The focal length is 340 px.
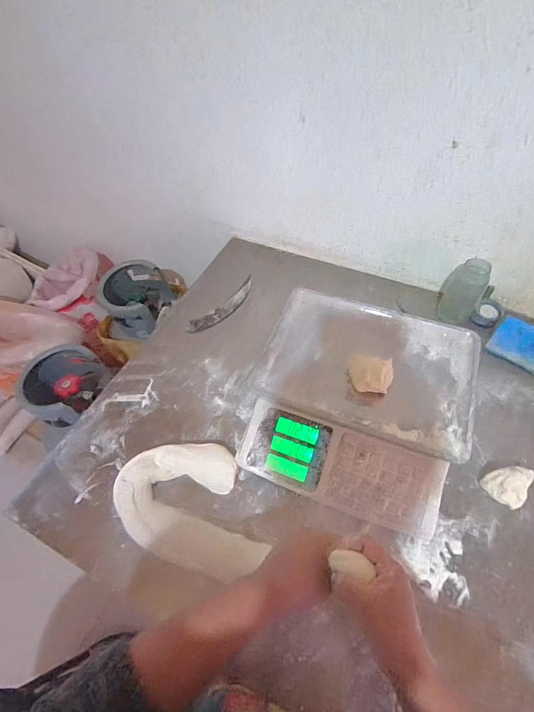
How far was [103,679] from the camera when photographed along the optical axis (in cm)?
27.2

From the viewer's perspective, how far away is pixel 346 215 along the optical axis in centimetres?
77.2

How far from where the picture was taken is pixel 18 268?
4.970 feet

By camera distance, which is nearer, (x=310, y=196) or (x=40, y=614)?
(x=310, y=196)

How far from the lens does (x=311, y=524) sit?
1.754ft

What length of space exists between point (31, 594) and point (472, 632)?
6.259 feet

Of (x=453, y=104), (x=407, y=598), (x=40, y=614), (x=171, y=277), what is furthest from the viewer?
(x=40, y=614)

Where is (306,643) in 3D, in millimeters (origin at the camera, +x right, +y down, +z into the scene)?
(53, 386, 456)

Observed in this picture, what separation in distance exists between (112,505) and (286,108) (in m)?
0.784

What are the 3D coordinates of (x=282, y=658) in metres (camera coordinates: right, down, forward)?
(0.020, 0.398, 0.446)

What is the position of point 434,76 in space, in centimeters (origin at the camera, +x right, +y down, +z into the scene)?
(25.6, -43.0, 52.0)

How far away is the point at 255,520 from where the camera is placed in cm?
54.7

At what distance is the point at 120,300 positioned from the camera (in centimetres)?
103.8

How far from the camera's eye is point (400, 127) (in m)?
0.589

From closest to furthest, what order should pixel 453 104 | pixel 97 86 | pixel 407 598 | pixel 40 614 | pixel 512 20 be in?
pixel 407 598, pixel 512 20, pixel 453 104, pixel 97 86, pixel 40 614

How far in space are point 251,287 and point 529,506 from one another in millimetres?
678

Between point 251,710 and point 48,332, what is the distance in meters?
1.094

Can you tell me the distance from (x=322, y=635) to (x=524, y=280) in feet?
2.445

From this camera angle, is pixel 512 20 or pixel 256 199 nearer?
pixel 512 20

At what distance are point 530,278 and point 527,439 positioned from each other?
332 millimetres

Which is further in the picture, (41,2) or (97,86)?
(97,86)

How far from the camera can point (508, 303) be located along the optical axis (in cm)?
74.5

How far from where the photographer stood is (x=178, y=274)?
127.7 centimetres
